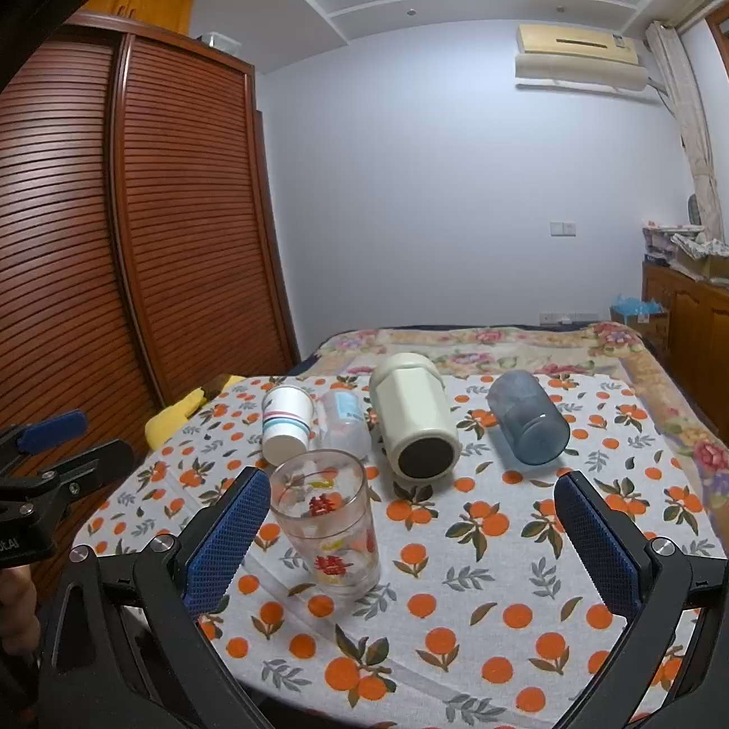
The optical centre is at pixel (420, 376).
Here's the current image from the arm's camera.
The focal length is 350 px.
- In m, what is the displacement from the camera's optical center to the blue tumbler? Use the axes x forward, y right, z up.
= 0.313, 0.117, -0.055
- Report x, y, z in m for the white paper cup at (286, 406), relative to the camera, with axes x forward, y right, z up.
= 0.383, -0.148, -0.040
